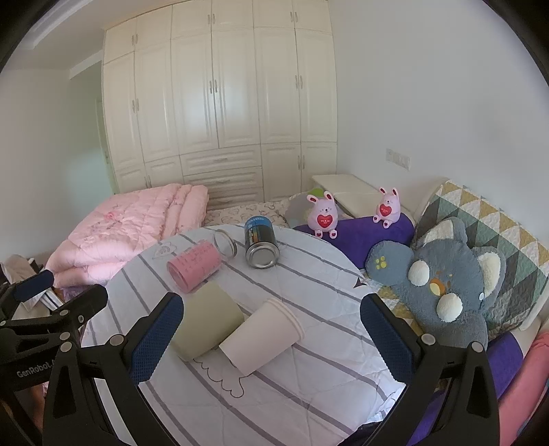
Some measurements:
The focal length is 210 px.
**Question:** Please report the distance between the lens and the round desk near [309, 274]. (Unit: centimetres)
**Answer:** Depth: 39.6 cm.

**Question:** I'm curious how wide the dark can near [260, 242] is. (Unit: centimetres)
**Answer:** roughly 6.2 cm

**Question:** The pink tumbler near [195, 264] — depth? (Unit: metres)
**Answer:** Roughly 0.359 m from the viewpoint.

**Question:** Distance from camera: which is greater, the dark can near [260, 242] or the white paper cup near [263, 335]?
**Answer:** The dark can, it's more distant.

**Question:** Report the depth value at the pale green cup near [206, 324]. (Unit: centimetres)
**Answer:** Its depth is about 24.9 cm.

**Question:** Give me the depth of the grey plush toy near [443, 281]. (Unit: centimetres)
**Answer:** 51.1 cm or so.

